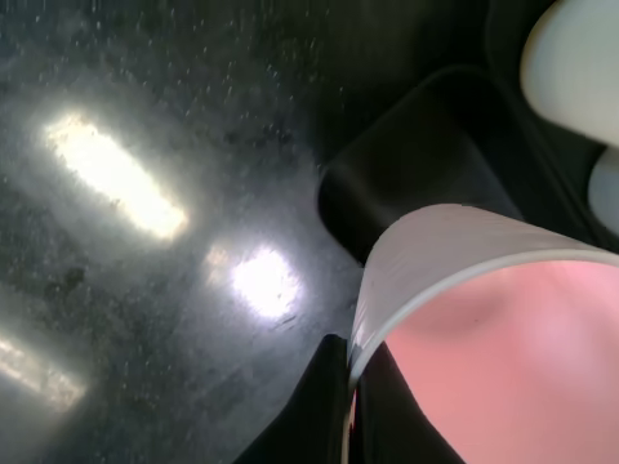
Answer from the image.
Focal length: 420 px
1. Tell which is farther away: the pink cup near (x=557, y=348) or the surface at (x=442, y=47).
The surface at (x=442, y=47)
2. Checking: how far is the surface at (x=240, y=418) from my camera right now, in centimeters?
24.4 cm
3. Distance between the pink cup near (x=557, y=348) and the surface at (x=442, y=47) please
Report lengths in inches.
5.8 in
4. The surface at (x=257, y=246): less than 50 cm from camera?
Yes
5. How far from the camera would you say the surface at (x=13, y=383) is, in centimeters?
21.7 cm
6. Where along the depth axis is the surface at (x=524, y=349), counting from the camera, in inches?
5.4 in
